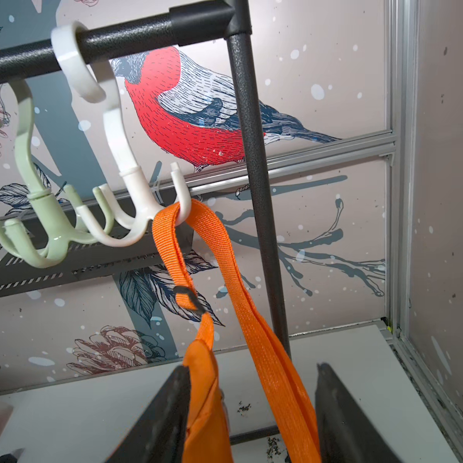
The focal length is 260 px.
[request] Left or right in the image: which way should the white hook at [139, 193] be moved to line up with the gripper?
[reply] right
[request] Which side of the white hook at [139, 193] is the upright post at [256, 180] on in the image, left or right?
[reply] right
[request] For the gripper to reach the upright post at [256, 180], is the correct image-space direction down or up?
[reply] up
[request] Considering only up and down in the image, which one takes the gripper toward the white hook at [139, 193]?
[reply] up
